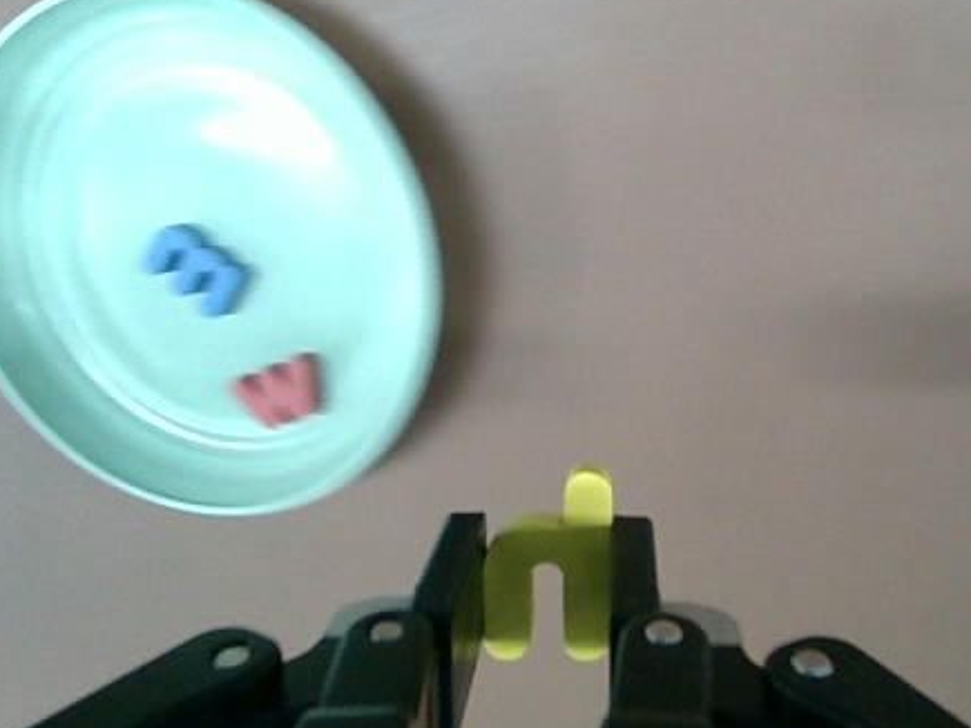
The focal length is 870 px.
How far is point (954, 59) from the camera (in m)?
0.267
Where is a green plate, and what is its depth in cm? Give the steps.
Position in the image: (139, 108)
Endpoints: (31, 9), (345, 481)
Apparent size = sqrt((345 - 31)**2 + (481 - 9)**2) = 567 px
Actual size ~ 19.8 cm
Depth = focal length * actual size / apparent size = 870 * 19.8 / 567 = 30.4 cm
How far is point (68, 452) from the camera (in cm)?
33.9
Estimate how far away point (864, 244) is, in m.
0.286
